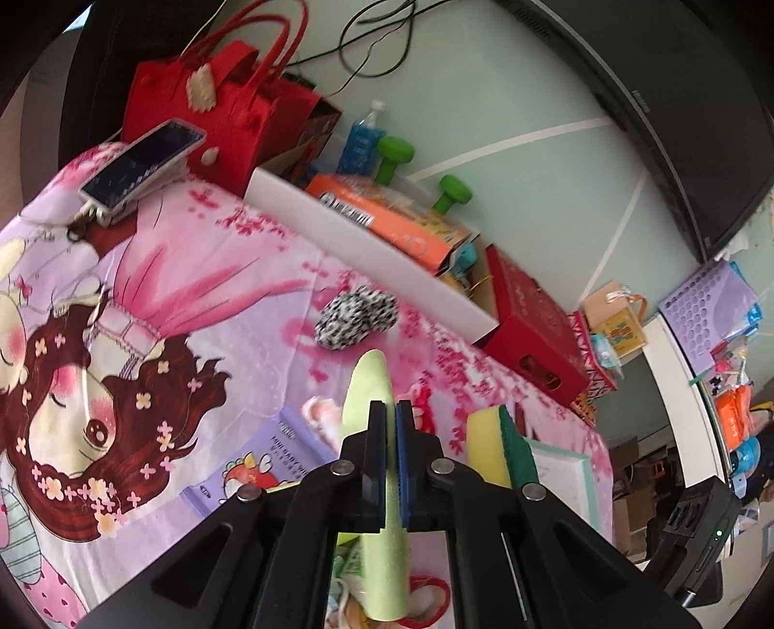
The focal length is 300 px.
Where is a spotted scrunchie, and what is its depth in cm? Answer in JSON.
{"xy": [350, 317], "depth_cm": 25.6}
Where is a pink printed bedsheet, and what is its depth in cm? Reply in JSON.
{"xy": [151, 341], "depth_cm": 18.1}
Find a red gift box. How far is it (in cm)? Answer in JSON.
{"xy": [533, 341], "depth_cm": 51.9}
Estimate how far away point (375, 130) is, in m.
0.483
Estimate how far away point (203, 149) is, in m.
0.301
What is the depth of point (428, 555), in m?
0.213
